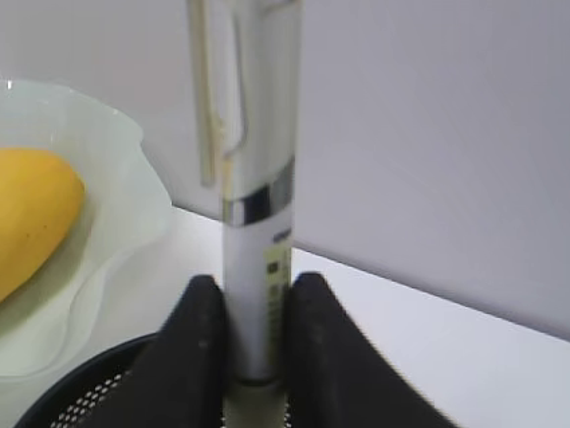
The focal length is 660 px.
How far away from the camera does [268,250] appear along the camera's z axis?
0.105 metres

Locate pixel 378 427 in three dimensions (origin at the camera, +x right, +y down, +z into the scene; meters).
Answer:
(0.010, 0.024, 0.075)

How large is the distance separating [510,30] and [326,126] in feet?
0.266

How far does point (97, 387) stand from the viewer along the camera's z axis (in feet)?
0.507

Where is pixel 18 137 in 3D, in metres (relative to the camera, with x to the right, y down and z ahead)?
(-0.135, -0.039, 0.330)

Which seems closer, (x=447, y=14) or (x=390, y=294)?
(x=447, y=14)

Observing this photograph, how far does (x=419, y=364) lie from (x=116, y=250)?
0.434 ft

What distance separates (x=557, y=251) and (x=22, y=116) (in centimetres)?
25.5

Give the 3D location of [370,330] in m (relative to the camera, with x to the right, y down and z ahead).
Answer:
(0.035, 0.048, 0.275)

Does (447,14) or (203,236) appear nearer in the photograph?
(447,14)

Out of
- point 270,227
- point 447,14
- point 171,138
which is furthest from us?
point 171,138

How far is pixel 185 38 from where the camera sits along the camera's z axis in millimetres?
268

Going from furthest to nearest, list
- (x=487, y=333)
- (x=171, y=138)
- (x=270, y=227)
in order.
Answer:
1. (x=171, y=138)
2. (x=487, y=333)
3. (x=270, y=227)

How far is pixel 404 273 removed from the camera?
0.295 meters

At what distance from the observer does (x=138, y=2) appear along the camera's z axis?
267 millimetres

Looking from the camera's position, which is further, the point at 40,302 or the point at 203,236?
the point at 203,236

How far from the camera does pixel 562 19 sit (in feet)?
0.647

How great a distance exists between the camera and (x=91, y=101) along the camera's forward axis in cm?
31.5

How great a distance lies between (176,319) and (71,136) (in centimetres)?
24.2

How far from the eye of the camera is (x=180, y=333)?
0.316ft

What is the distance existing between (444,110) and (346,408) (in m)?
0.174

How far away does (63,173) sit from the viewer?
0.292m

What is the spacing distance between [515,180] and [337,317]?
15.8 centimetres
